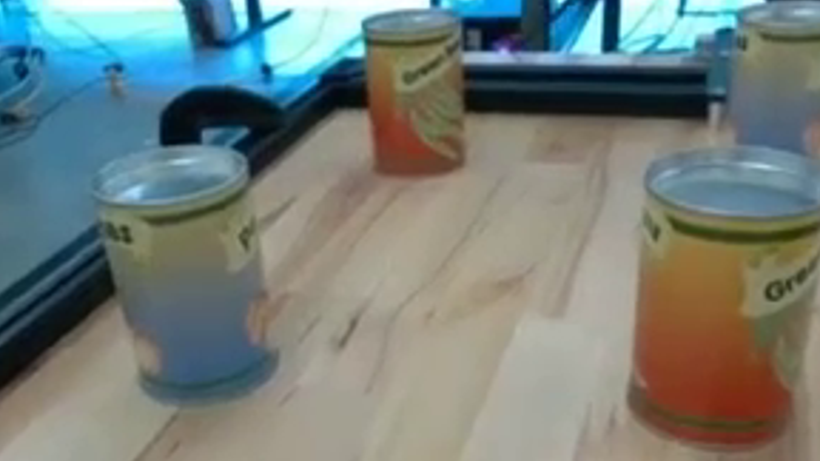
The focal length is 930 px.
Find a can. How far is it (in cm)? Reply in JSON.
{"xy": [738, 200], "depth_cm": 32.0}
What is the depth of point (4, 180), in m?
3.058
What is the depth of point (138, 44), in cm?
444.3
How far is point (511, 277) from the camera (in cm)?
49.8
